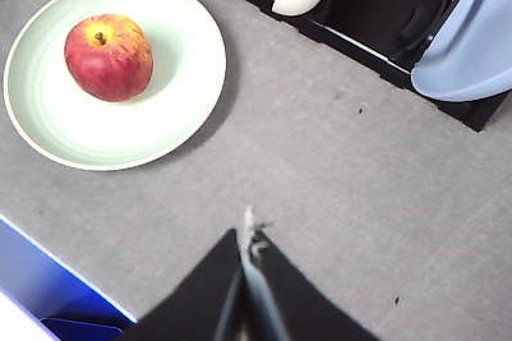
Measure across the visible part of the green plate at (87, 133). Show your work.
Actual size: about 19.6 cm
Opposite edges: (4, 73), (224, 73)
Size in pixels = 224 - 4 = 220 px
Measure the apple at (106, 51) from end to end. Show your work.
Actual size: about 7.6 cm
Opposite edges: (89, 16), (130, 97)
Size in pixels = sqrt((130 - 89)^2 + (97 - 16)^2) = 91 px
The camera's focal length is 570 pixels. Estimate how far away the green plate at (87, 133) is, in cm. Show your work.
Depth = focal length * actual size / size in pixels = 570 * 19.6 / 220 = 50.8 cm
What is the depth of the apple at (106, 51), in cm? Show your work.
Depth = focal length * actual size / size in pixels = 570 * 7.6 / 91 = 47.6 cm
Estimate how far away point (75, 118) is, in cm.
51.7
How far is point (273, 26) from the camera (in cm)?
55.5
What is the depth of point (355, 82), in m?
0.527
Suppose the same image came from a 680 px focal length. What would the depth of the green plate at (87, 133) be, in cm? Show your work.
Depth = focal length * actual size / size in pixels = 680 * 19.6 / 220 = 60.6 cm
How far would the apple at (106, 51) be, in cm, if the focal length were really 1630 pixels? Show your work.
Depth = focal length * actual size / size in pixels = 1630 * 7.6 / 91 = 136.1 cm
